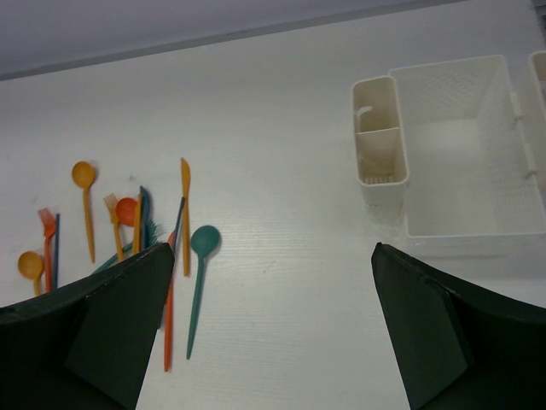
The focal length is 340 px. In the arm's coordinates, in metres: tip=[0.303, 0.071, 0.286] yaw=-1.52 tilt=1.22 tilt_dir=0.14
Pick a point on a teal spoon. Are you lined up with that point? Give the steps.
Teal spoon: at (206, 238)
Going straight down, the gripper lands at: (327, 301)
Error right in the image ≈ -0.162 m
Error up in the image ≈ 0.085 m
Image right, in the arm's axes = (cos(yaw), sin(yaw)) = (cos(-1.52), sin(-1.52)) = (0.051, -0.999)
Image up, in the arm's axes = (-sin(yaw), cos(yaw)) = (0.999, 0.051)
Move = error right × image right + error up × image up = -0.162 × (0.051, -0.999) + 0.085 × (0.999, 0.051) = (0.077, 0.166) m
New position = tip + move = (0.303, 0.071) + (0.077, 0.166) = (0.380, 0.237) m
Length of the move = √(0.077² + 0.166²) = 0.183 m
Lined up (within 0.02 m)? 0.183 ≥ 0.02, so no
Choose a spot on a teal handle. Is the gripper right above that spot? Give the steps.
Teal handle: at (198, 294)
Going straight down, the gripper lands at: (327, 301)
Error right in the image ≈ -0.169 m
Error up in the image ≈ 0.011 m
Image right, in the arm's axes = (cos(yaw), sin(yaw)) = (cos(-1.52), sin(-1.52)) = (0.051, -0.999)
Image up, in the arm's axes = (-sin(yaw), cos(yaw)) = (0.999, 0.051)
Move = error right × image right + error up × image up = -0.169 × (0.051, -0.999) + 0.011 × (0.999, 0.051) = (0.002, 0.169) m
New position = tip + move = (0.303, 0.071) + (0.002, 0.169) = (0.305, 0.240) m
Length of the move = √(0.002² + 0.169²) = 0.169 m
Lined up (within 0.02 m)? 0.169 ≥ 0.02, so no
